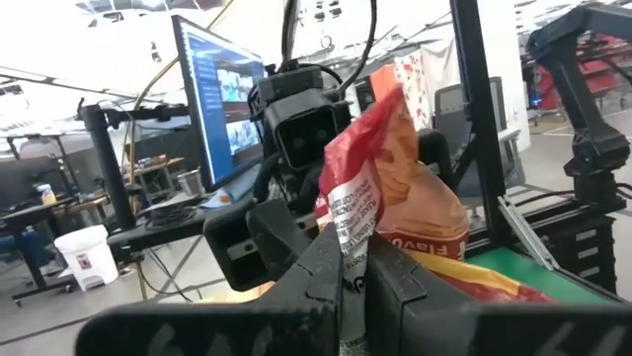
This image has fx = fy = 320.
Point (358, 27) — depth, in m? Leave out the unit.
4.76
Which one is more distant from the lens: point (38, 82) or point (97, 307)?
point (38, 82)
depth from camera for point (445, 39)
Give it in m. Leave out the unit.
4.48
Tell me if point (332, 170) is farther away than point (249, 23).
no
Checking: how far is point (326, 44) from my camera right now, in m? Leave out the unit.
4.79
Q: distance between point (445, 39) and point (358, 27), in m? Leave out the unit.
1.26
